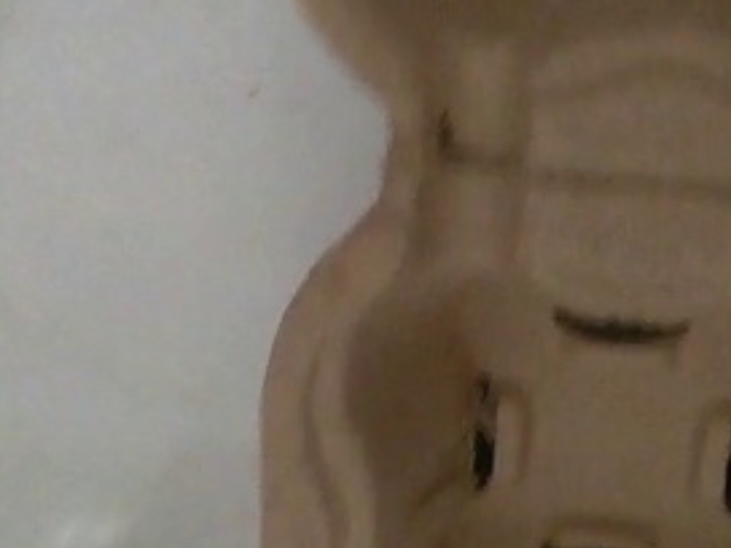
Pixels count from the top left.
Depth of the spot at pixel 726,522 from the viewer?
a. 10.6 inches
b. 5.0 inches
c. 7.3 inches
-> c
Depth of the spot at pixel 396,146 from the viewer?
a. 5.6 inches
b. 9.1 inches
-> a
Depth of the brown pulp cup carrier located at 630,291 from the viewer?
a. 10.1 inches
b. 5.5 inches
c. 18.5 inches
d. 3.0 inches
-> b
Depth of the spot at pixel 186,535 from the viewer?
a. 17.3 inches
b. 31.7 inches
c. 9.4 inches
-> c
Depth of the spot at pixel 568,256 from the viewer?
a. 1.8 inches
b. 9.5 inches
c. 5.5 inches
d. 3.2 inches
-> c
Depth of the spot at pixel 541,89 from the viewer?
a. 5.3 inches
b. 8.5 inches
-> a
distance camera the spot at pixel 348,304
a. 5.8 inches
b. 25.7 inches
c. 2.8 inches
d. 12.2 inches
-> a
